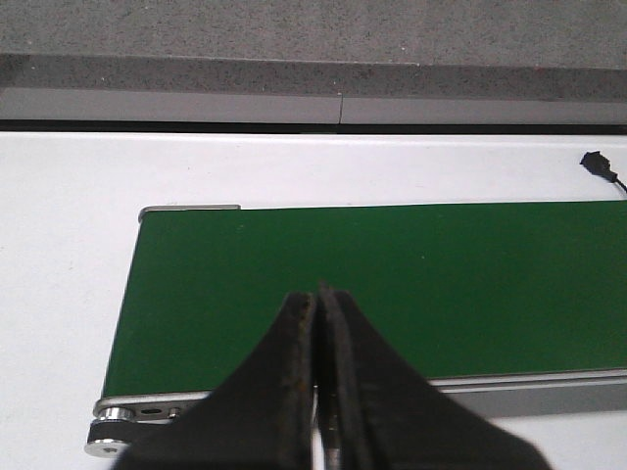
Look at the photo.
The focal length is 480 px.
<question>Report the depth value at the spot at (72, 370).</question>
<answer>The spot at (72, 370) sits about 36.4 cm away.</answer>
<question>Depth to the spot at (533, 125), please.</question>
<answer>Roughly 59.7 cm.</answer>
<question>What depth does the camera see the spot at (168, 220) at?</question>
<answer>Roughly 37.9 cm.</answer>
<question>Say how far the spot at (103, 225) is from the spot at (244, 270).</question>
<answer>18.8 cm</answer>
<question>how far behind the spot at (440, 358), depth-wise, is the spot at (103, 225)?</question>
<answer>That's about 15.1 cm.</answer>
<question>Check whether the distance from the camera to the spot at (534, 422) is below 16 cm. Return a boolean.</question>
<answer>false</answer>
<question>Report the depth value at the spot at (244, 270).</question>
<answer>Its depth is about 35.2 cm.</answer>
